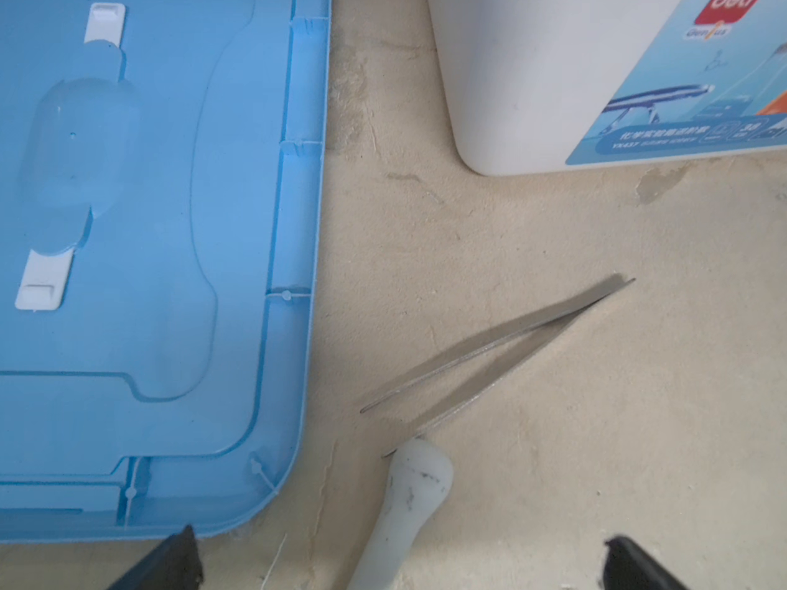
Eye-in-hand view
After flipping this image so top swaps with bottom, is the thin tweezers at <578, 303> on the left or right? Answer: Right
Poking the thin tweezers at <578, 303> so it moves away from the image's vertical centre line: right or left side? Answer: Left
